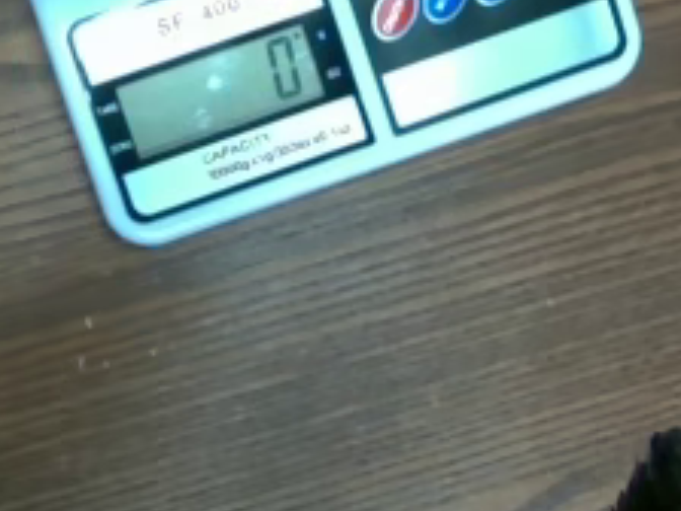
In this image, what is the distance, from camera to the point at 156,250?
0.27 m

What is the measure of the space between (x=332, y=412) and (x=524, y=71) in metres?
0.11

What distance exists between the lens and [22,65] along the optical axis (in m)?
0.26

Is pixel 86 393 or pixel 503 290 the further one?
pixel 503 290

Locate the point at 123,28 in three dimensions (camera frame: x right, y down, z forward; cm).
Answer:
(-5.6, -5.8, 24.7)

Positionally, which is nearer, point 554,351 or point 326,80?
point 326,80

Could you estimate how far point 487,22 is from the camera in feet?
0.88

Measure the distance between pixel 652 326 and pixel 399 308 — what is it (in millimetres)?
71

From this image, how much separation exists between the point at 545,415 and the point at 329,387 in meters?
0.06

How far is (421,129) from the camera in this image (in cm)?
26.9

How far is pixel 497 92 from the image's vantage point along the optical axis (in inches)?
10.70

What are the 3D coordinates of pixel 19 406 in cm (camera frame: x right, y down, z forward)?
(-8.9, 4.2, 26.7)

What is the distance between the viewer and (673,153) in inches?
11.73

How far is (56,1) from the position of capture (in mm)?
243

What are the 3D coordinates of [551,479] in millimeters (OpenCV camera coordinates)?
(56, 61, 296)

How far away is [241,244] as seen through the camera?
0.906ft

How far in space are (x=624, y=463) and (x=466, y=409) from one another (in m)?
0.05

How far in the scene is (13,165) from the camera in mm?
263

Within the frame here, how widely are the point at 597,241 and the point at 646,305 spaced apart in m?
0.02

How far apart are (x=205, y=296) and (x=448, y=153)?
0.259 ft
